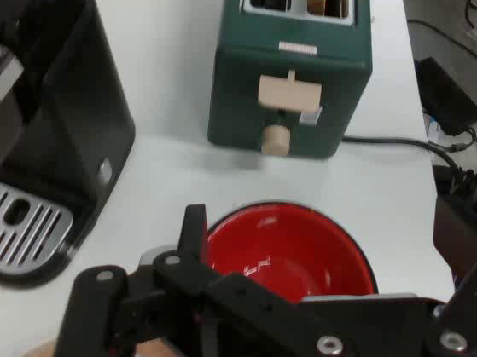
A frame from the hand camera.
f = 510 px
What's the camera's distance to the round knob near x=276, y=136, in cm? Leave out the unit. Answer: 48.0
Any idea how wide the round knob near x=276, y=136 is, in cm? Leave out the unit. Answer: 2.5
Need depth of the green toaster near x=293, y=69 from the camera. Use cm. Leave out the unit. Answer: 41.0
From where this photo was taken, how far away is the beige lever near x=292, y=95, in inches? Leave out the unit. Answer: 15.9
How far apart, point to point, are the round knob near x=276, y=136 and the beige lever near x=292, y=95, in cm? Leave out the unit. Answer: 8.2
